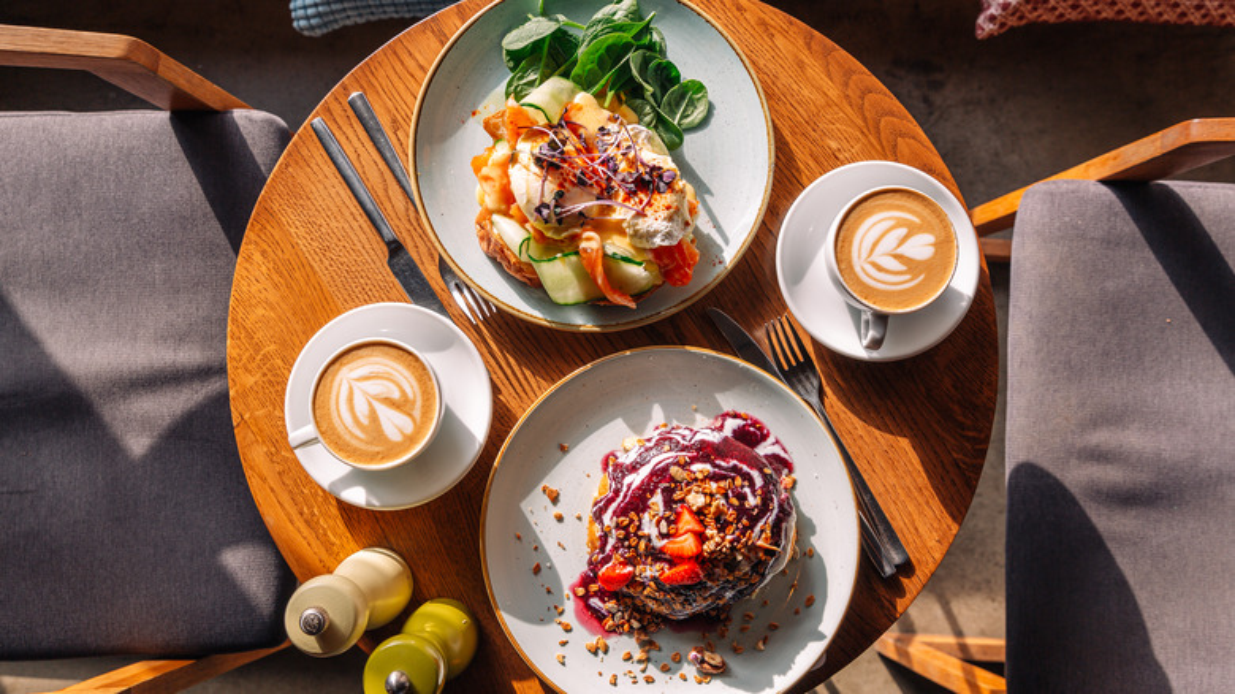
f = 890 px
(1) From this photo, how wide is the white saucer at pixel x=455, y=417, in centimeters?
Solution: 14.4 cm
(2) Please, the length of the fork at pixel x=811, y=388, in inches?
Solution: 8.0 in
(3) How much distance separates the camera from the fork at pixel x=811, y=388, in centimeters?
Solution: 66.1 cm
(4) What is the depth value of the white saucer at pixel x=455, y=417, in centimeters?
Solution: 62.5 cm
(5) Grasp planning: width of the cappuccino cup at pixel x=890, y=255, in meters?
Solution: 0.089 m
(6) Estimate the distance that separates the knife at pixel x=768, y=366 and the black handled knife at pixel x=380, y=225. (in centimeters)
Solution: 31.0 cm
